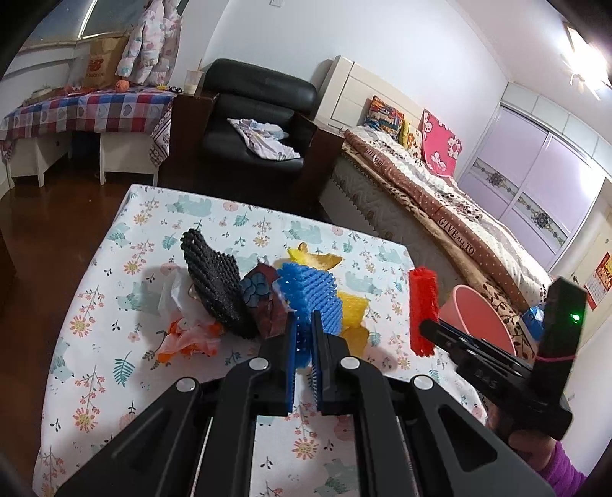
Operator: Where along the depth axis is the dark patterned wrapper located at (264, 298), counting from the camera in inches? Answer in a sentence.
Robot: The camera is separated from the dark patterned wrapper located at (264, 298) by 7.9 in.
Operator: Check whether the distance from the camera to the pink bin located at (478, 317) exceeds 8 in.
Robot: Yes
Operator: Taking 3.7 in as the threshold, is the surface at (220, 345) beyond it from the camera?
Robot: Yes
